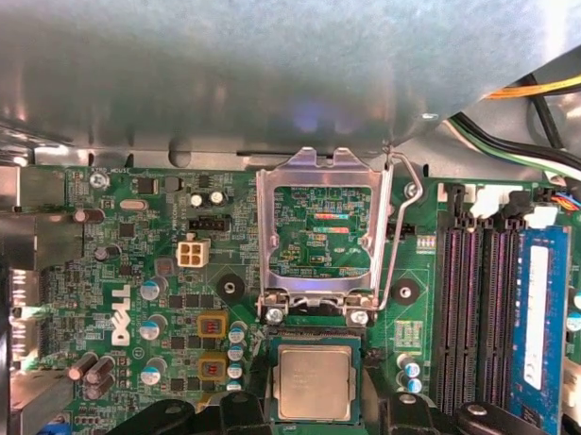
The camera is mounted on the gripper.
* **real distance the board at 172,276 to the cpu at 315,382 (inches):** 2.9
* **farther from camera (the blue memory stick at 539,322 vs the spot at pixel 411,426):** blue memory stick at 539,322
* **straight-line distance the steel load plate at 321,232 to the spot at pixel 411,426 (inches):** 3.1
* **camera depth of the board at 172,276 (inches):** 6.2
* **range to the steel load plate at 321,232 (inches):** 6.3
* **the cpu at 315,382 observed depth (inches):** 5.9
